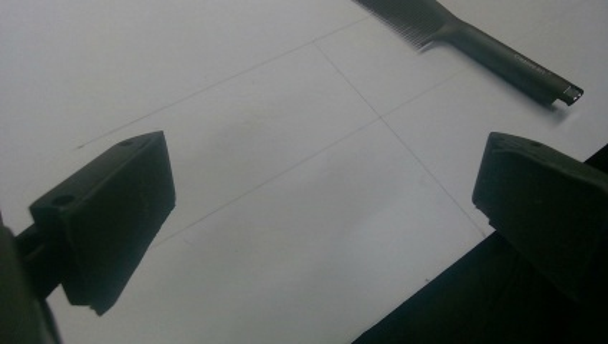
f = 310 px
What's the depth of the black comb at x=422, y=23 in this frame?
27.2 centimeters
